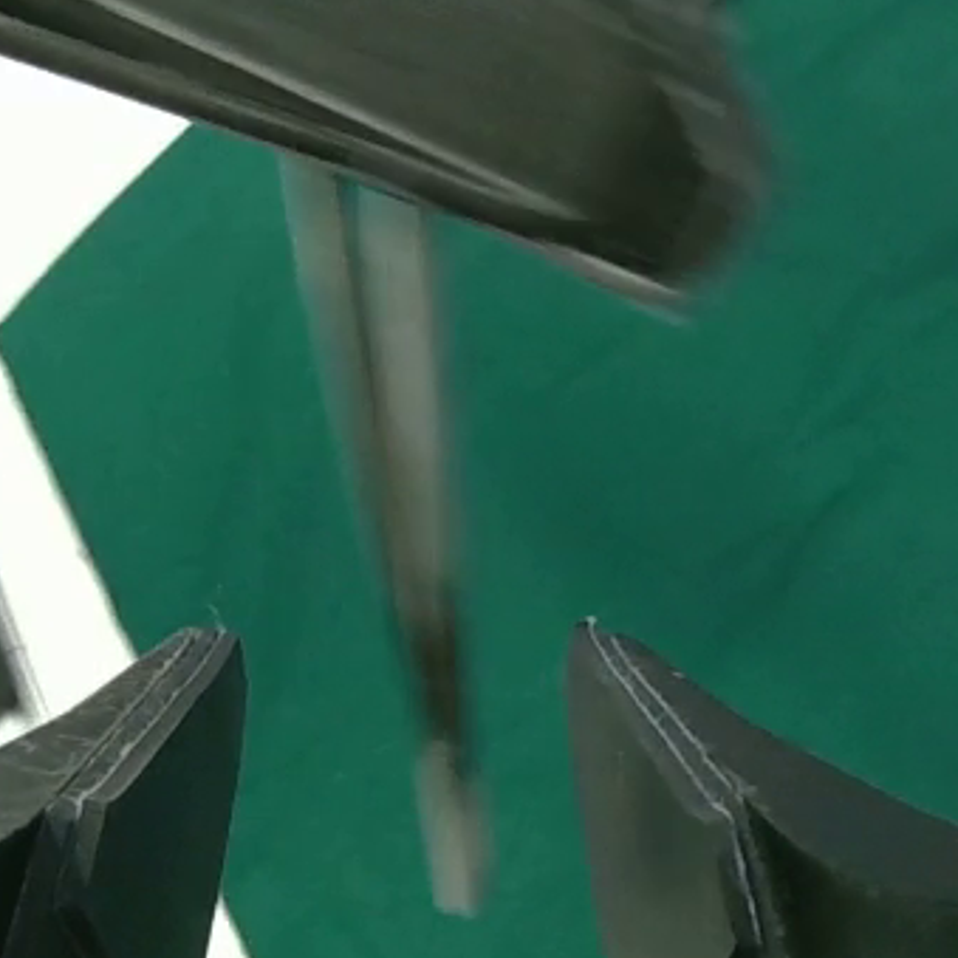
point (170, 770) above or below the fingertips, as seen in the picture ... Below.
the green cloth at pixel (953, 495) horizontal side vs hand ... Right.
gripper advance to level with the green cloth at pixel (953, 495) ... 12.3 cm.
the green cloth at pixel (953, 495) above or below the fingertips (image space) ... Above.
